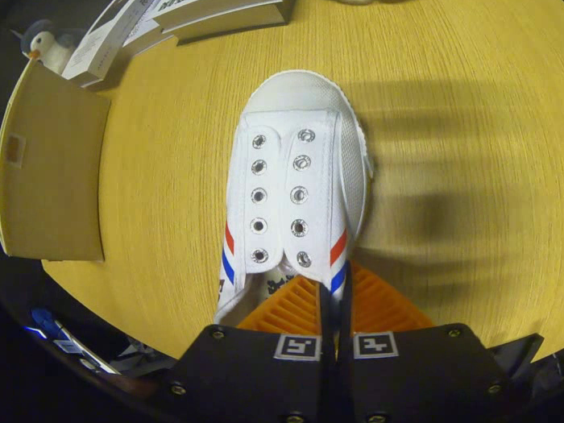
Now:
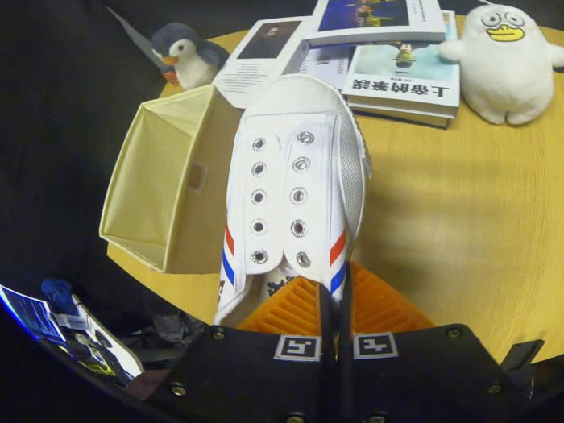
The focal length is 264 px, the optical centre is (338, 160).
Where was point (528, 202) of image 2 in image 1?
[437, 95]
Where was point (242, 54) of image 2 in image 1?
[93, 28]
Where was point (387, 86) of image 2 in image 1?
out of view
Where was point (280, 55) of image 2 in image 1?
[117, 15]
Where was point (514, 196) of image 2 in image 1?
[408, 90]
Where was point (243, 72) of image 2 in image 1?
[89, 41]
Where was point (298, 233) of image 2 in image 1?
moved
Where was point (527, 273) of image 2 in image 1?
[471, 219]
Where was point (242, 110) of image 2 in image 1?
[82, 79]
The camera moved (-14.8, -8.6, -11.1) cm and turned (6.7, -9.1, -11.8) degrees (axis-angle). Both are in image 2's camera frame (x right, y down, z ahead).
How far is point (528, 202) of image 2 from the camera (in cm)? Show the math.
In image 1: (437, 95)
Lens distortion: too large to triangulate
Depth ≈ 30.2 cm
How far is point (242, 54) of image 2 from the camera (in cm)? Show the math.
In image 1: (93, 28)
Lens distortion: too large to triangulate
Depth ≈ 48.8 cm
